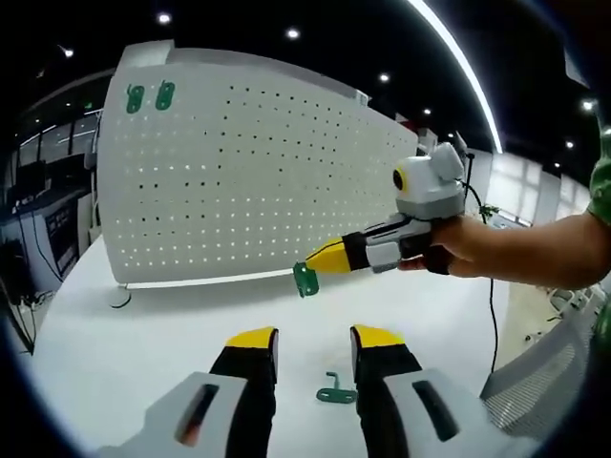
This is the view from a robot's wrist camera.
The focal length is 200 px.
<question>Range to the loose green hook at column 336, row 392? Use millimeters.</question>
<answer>Depth: 160 mm.</answer>
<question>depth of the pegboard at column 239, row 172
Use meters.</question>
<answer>Depth: 0.293 m.</answer>
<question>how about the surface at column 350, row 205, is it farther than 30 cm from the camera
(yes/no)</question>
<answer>yes</answer>
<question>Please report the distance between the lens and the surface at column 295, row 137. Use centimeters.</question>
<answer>31.6 cm or so.</answer>
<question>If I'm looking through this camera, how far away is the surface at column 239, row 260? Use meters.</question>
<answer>0.347 m or so.</answer>
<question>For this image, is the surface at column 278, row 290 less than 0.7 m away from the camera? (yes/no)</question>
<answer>yes</answer>
